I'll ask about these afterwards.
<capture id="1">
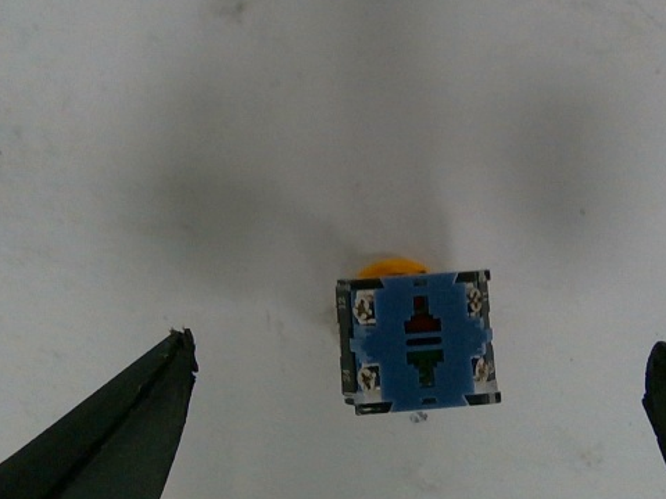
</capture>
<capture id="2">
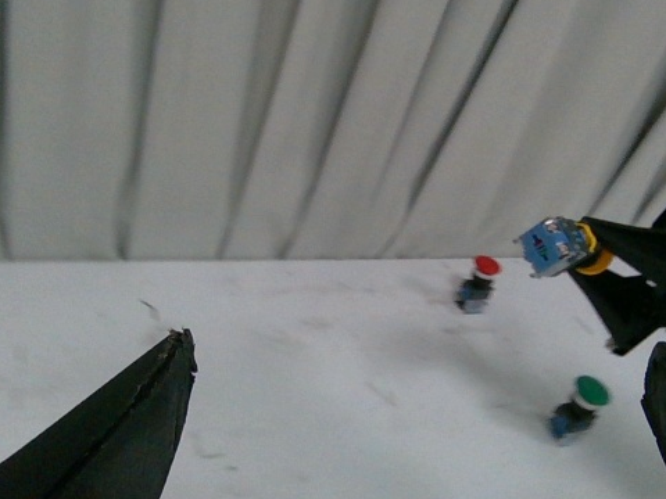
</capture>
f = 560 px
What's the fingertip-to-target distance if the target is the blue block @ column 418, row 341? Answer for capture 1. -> 2.4 cm in a straight line.
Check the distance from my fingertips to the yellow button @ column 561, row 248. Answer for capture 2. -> 28.2 cm away.
